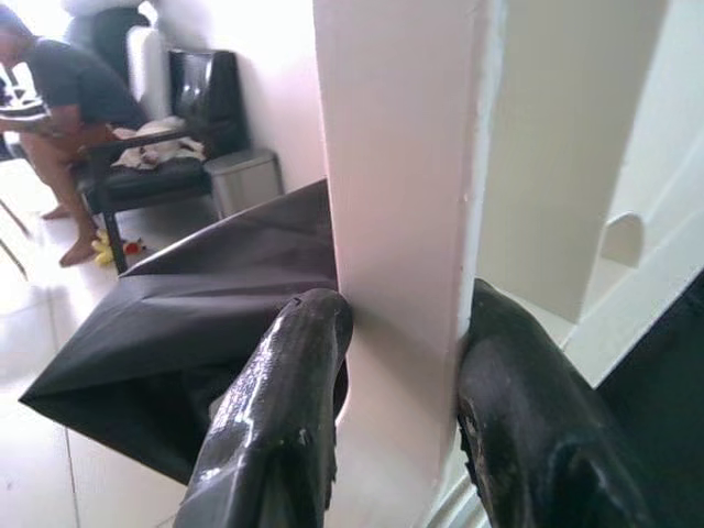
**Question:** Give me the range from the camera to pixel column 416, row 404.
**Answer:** 92 mm from the camera.

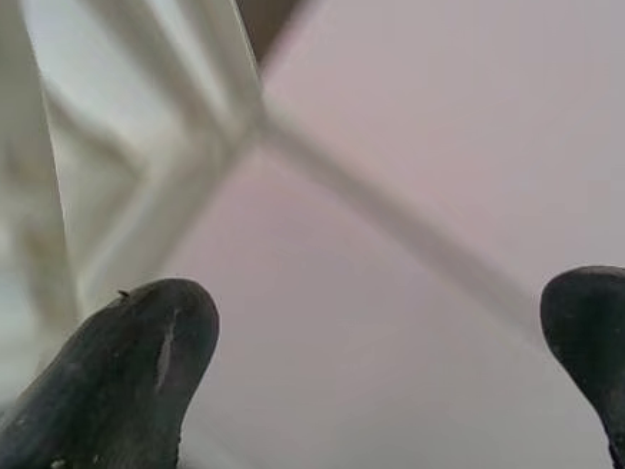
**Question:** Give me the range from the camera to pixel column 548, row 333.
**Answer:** 100 mm from the camera.

